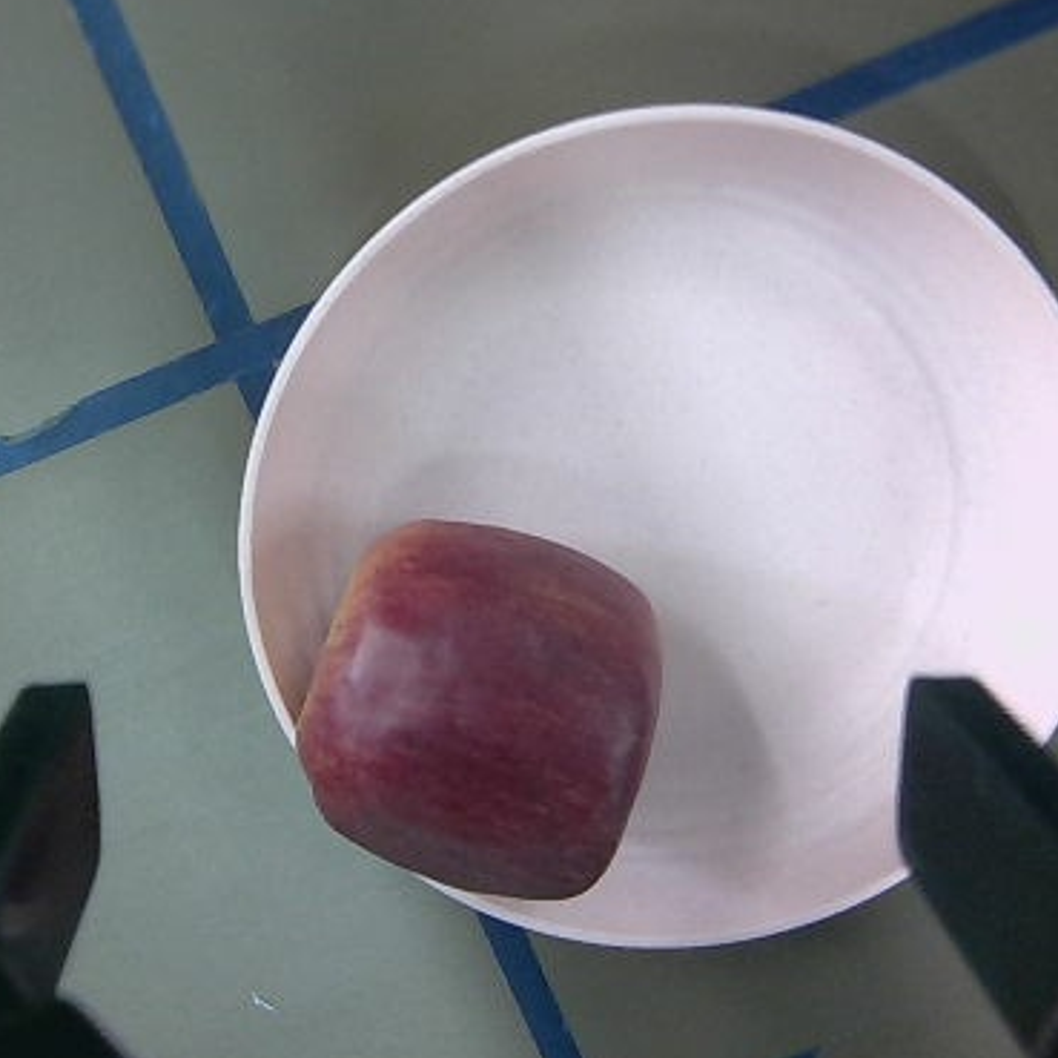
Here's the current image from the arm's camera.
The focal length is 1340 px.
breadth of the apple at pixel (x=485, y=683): 2.6 in
